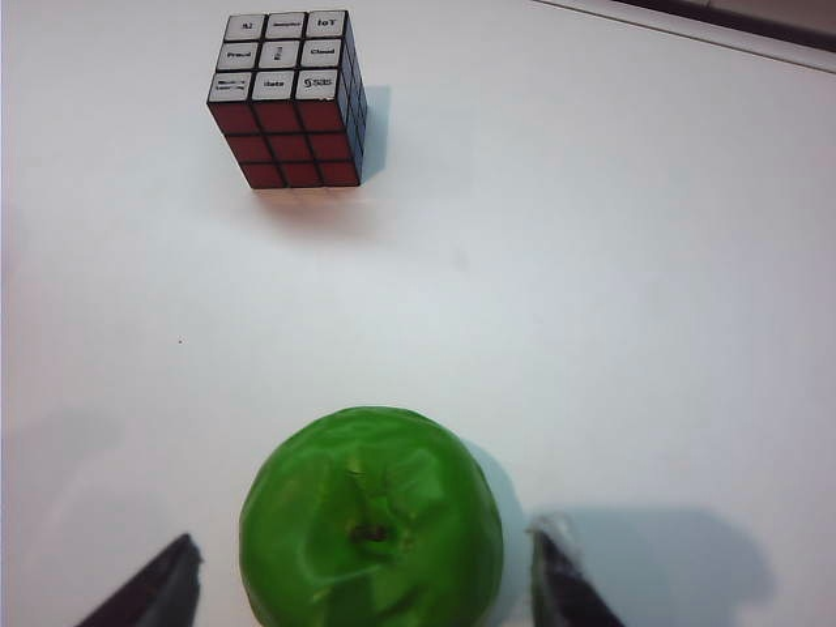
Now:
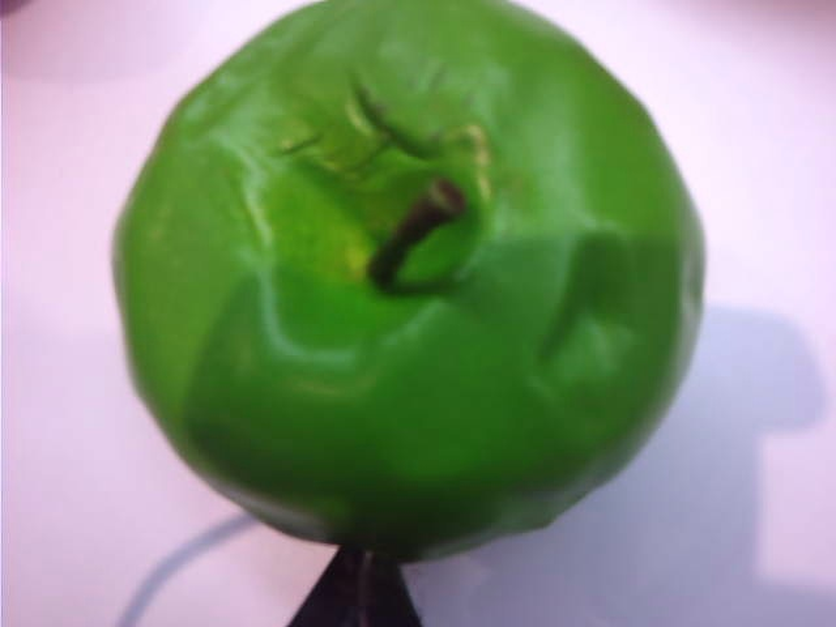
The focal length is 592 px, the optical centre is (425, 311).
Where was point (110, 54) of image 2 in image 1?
out of view
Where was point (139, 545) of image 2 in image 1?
out of view
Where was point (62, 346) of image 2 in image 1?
out of view
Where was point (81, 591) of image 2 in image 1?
out of view
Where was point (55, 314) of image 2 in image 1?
out of view
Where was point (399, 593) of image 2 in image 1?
on the gripper
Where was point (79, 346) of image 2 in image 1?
out of view
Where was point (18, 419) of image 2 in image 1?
out of view
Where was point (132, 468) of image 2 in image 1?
out of view
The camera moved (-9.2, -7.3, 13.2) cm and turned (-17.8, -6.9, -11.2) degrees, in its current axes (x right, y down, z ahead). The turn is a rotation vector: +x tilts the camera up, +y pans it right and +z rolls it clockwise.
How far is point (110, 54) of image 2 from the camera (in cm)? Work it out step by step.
Same point in image 1: out of view, so can't triangulate
Estimated depth ≈ 15.6 cm
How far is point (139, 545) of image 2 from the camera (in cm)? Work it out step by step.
Same point in image 1: out of view, so can't triangulate
Estimated depth ≈ 13.2 cm
